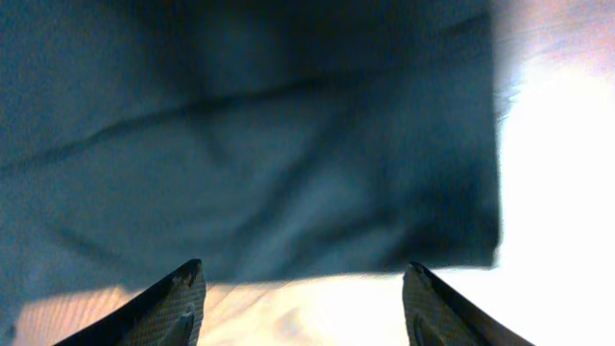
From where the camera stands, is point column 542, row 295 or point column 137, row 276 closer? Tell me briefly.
Point column 542, row 295 is nearer the lens.
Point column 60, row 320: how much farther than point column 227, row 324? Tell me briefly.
Point column 60, row 320 sits 4.9 centimetres further back.
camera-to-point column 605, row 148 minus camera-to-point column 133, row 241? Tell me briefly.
Looks like -7.2 centimetres.
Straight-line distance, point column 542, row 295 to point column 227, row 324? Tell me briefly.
That's roughly 16.1 centimetres.
